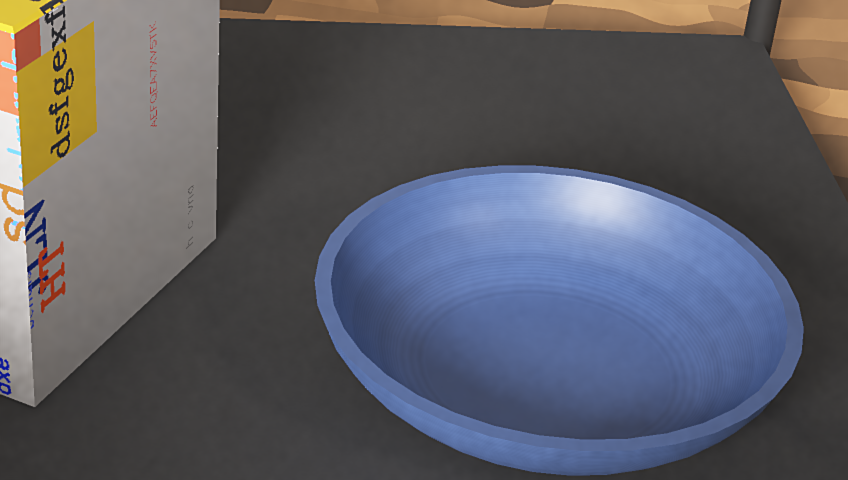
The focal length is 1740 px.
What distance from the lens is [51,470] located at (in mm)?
308

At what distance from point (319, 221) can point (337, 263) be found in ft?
0.167

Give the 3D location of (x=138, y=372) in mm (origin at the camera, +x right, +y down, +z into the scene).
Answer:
(-55, 25, 333)

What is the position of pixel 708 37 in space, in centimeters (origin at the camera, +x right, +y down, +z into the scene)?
(7.8, -5.5, 47.5)

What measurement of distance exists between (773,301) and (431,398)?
0.069 m

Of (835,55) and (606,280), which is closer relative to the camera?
(606,280)

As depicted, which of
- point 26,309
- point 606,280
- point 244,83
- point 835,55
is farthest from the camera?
point 835,55

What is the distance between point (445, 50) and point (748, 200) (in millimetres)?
96

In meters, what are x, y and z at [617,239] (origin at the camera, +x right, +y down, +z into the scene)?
(0.040, 0.000, 0.363)

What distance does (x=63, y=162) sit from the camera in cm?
30.5

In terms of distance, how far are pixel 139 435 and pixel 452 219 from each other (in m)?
0.082

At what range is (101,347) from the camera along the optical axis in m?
0.339

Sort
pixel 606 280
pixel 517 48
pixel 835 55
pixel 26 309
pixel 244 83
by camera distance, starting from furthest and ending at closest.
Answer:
1. pixel 835 55
2. pixel 517 48
3. pixel 244 83
4. pixel 606 280
5. pixel 26 309

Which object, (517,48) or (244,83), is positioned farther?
(517,48)

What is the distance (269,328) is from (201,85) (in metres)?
0.050

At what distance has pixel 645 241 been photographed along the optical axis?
36.1 cm

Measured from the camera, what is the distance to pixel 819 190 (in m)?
0.411

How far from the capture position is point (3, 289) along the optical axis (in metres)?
0.309

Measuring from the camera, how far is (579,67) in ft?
1.489

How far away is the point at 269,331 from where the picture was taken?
0.348 meters

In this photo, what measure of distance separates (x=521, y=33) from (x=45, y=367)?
193 mm

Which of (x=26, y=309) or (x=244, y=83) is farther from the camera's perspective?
(x=244, y=83)

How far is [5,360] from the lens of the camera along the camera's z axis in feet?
1.044
